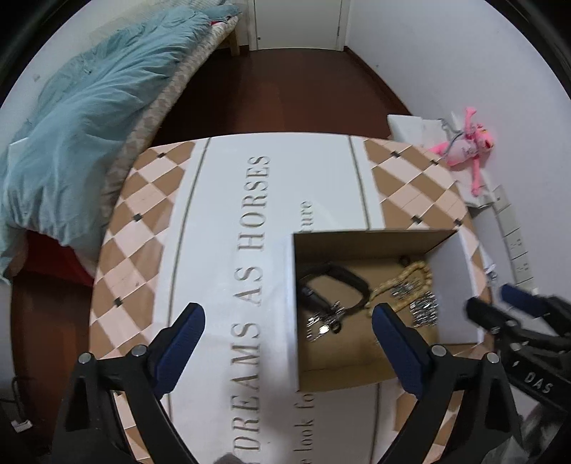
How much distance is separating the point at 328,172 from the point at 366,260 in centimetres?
12.9

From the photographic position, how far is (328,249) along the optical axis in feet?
0.65

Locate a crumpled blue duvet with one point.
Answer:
(82, 118)

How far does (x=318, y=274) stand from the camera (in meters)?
0.22

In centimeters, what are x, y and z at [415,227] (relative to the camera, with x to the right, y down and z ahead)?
(16.9, -2.0, 25.3)

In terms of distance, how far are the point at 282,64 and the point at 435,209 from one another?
1.77 meters

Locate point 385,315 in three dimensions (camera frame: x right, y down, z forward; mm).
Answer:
(47, 35, 92)

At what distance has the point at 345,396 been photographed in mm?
177

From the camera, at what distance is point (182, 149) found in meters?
0.31

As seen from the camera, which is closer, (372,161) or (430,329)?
(430,329)

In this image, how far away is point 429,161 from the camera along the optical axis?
0.30 metres

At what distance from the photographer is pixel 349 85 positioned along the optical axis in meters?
1.20

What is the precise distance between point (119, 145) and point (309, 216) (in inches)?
15.23

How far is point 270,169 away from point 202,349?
0.24 metres

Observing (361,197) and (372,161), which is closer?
(361,197)

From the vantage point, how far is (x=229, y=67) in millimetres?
1338

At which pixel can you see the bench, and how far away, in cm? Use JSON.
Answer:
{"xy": [221, 228], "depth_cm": 25.0}

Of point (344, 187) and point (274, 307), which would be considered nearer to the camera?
point (274, 307)

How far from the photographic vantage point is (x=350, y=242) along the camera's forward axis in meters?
0.19
